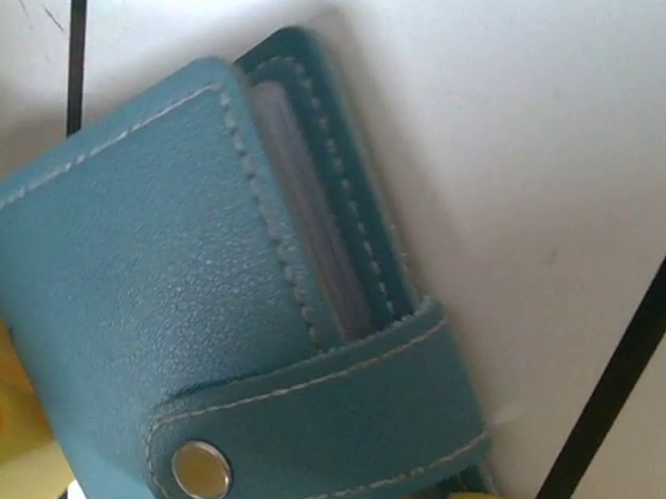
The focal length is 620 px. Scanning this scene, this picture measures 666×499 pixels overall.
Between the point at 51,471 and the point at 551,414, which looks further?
the point at 51,471

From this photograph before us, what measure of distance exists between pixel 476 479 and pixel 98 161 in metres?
0.072

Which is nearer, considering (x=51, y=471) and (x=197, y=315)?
(x=197, y=315)

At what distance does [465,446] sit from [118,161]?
62mm

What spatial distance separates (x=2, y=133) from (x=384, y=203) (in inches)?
3.37

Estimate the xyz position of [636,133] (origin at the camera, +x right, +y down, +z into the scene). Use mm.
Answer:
(34, -13, 75)

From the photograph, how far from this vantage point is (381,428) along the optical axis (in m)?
0.080

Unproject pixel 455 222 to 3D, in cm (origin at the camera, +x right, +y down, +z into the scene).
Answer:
(1.6, -0.3, 8.7)

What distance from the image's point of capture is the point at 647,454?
83 millimetres

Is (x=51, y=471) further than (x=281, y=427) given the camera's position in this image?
Yes

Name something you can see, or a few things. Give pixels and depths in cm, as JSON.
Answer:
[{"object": "card holder", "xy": [188, 310], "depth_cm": 8.6}, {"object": "small metal snap", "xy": [202, 471], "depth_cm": 8.6}]

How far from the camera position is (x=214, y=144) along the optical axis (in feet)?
0.262

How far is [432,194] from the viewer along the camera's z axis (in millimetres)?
87

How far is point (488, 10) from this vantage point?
0.079 metres

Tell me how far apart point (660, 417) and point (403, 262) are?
0.038m

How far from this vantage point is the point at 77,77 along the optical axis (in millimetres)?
111

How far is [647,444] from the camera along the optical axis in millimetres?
83

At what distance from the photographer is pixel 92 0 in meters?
0.105
